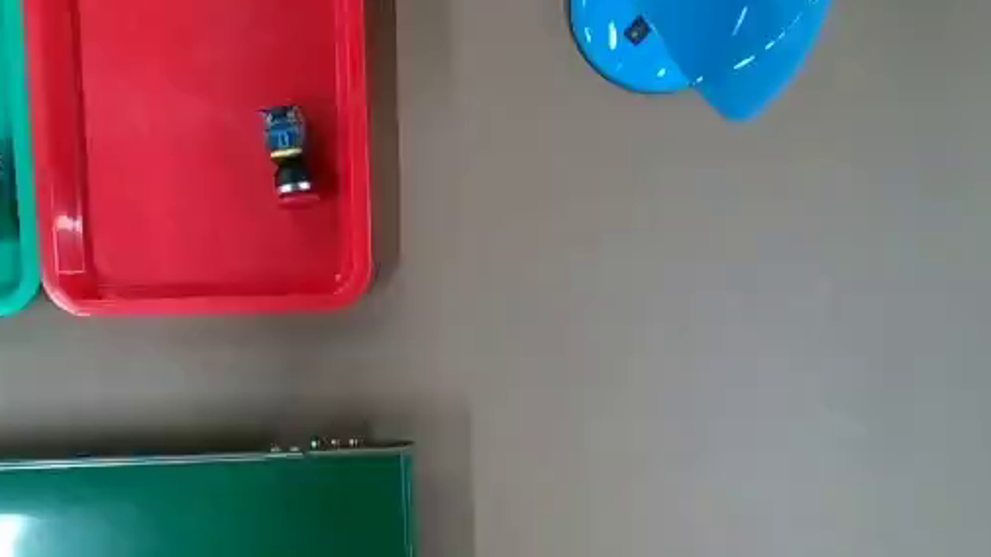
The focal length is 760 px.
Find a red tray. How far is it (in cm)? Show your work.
Position in the image: (191, 2)
Edge pixels: (31, 101), (365, 91)
Apparent size = √((365 - 31)² + (101 - 91)²) = 334 px
True size ≈ 26.1 cm
Distance = focal length · true size / apparent size = 760 · 26.1 / 334 = 59.4 cm
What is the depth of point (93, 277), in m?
0.627
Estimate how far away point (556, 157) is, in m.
0.624
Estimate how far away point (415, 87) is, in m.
0.619
